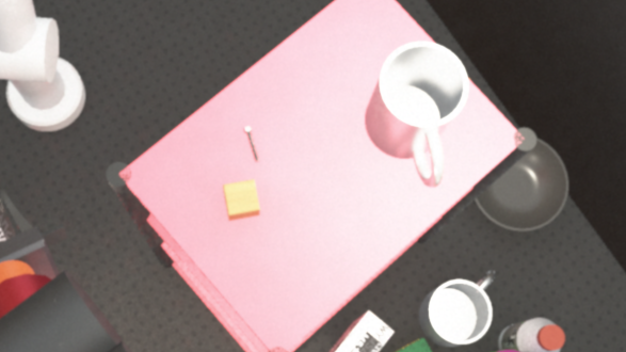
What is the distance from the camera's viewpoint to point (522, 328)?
1.189m

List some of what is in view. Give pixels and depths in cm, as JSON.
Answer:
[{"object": "bowl", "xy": [528, 191], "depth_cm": 132.9}]

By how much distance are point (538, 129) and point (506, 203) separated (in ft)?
2.524

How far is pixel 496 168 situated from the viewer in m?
0.887

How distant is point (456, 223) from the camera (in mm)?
1316

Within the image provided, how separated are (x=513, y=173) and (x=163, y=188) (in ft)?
2.211

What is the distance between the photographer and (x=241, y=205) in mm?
765

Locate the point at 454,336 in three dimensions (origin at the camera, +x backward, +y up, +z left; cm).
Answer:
(-127.8, -21.1, -18.7)

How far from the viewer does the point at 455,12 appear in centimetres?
207.8

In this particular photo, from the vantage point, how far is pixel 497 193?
1.325 meters

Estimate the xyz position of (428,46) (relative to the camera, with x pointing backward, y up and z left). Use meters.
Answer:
(-0.726, 0.097, -0.087)

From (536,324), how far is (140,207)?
536mm

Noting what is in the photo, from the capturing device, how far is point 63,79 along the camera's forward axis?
1.289m

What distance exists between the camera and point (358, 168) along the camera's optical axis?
80.4cm

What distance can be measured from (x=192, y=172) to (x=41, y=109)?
55.1 cm
